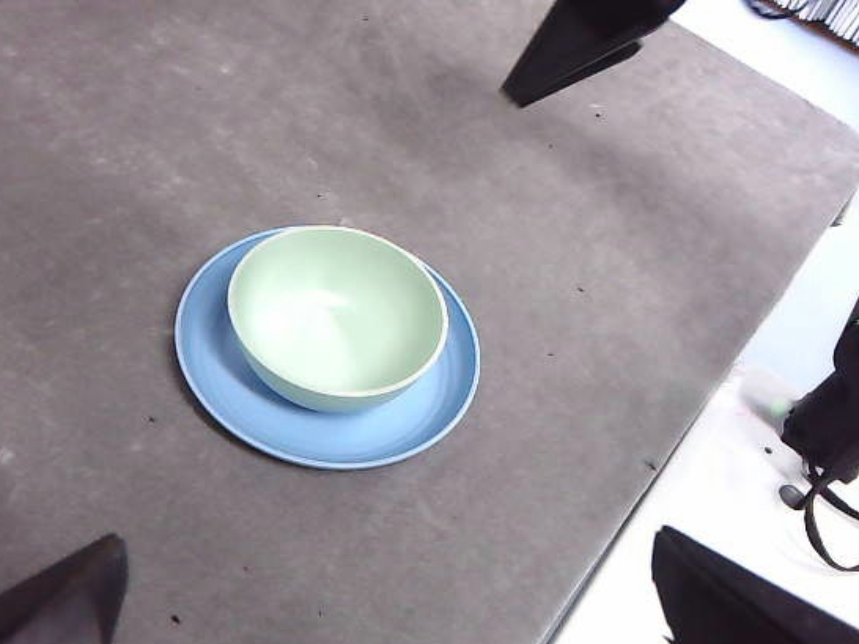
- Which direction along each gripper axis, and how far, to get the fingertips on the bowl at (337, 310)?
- Left 0.040 m, down 0.061 m, forward 0.385 m.
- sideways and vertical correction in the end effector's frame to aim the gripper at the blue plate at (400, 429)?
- Right 0.004 m, down 0.119 m.
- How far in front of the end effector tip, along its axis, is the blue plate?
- Approx. 0.313 m.
